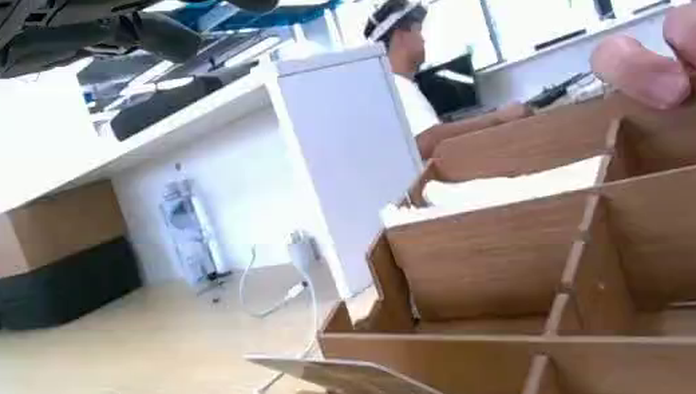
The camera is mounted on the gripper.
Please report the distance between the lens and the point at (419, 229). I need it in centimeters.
About 26.1 centimeters
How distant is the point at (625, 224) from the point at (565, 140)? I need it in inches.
About 2.6 inches
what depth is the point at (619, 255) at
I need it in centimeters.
About 21.9 centimeters
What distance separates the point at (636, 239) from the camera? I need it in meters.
About 0.214 meters
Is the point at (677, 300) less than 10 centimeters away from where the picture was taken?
No
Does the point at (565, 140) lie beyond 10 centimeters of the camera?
Yes
